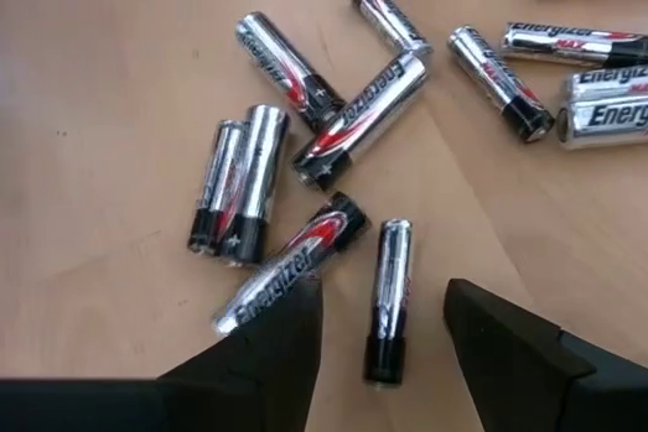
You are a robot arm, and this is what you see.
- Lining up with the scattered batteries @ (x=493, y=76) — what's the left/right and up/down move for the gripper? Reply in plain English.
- About 30 millimetres right and 57 millimetres up.
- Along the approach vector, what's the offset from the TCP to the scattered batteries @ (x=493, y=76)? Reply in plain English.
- Roughly 29 millimetres ahead of the tips.
